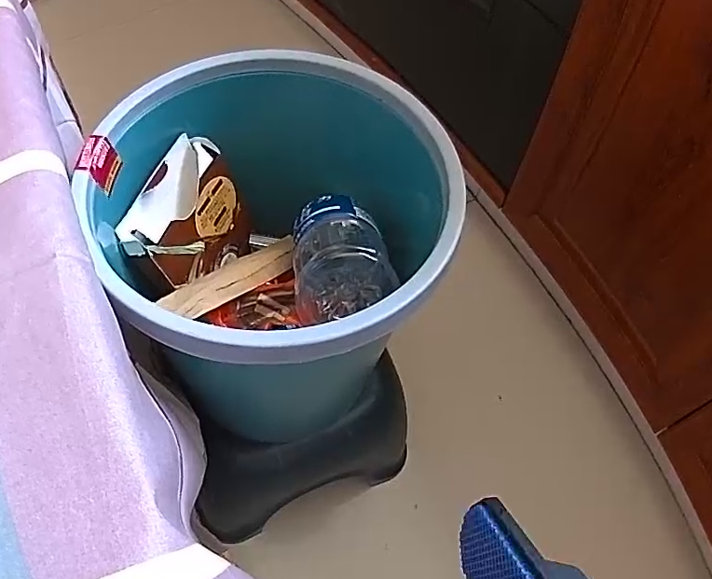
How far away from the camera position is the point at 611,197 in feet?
1.955

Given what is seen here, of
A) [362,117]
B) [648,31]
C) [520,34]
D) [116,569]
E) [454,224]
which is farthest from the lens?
[520,34]

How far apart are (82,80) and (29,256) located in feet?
3.137

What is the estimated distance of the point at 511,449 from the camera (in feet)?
2.313

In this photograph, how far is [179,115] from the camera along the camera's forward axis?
0.386 metres

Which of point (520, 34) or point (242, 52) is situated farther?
point (520, 34)

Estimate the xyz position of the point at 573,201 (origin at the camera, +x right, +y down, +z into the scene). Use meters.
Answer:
(0.267, -0.108, 0.657)

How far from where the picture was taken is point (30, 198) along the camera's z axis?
23.7cm

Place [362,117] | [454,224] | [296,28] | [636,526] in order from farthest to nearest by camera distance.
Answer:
[296,28], [636,526], [362,117], [454,224]

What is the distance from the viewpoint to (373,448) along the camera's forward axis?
579mm

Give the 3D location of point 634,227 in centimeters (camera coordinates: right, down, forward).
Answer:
(31.2, -7.4, 58.2)

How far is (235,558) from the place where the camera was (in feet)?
1.959

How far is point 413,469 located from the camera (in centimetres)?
67.8

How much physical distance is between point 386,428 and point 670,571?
0.485m

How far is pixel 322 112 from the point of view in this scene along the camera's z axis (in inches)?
16.09

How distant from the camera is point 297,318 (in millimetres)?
393

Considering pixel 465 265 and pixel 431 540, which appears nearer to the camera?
pixel 431 540

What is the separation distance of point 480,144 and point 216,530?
608mm

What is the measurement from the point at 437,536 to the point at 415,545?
0.030 metres

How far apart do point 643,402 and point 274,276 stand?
0.518m

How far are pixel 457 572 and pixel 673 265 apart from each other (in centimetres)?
42.4

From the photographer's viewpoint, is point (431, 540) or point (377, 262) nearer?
point (377, 262)

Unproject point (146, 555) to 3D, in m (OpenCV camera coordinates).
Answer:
(-0.067, 0.088, 0.165)
